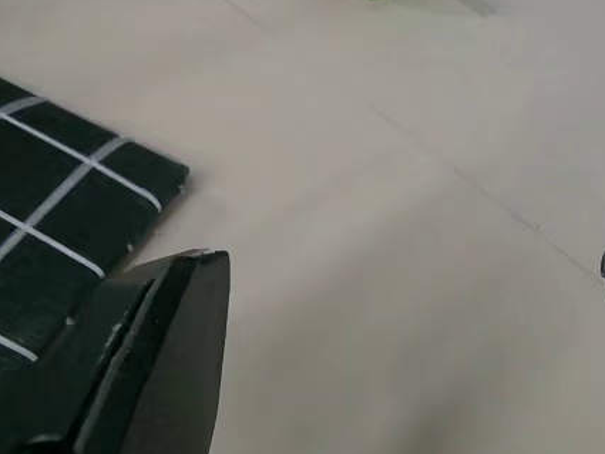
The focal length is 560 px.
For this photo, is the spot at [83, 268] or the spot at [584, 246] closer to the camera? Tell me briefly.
The spot at [83, 268] is nearer.
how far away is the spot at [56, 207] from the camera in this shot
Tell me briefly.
0.221 metres from the camera.
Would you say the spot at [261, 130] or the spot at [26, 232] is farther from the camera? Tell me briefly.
The spot at [261, 130] sits farther back.
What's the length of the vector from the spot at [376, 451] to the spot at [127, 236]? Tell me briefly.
Best guess: 0.124 metres.
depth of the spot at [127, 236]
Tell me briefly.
It's roughly 0.224 metres from the lens.
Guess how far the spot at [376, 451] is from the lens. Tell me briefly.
0.205 metres.
